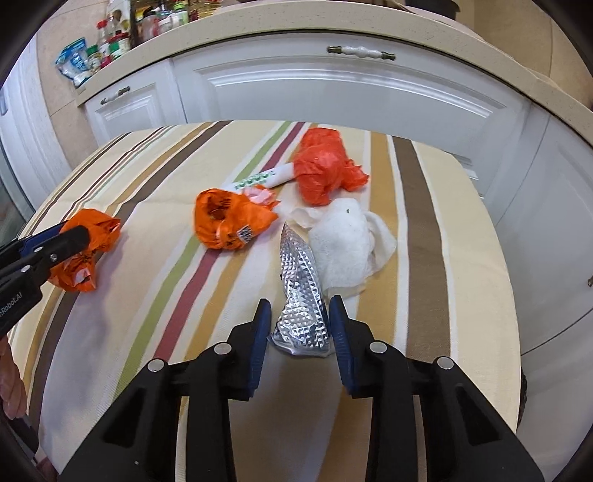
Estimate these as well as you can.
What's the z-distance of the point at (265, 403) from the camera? 93 mm
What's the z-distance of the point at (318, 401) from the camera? 93 mm
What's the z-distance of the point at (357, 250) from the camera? 118 mm
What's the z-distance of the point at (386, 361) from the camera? 68 mm
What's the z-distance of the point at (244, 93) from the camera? 374 mm
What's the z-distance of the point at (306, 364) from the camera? 106 mm
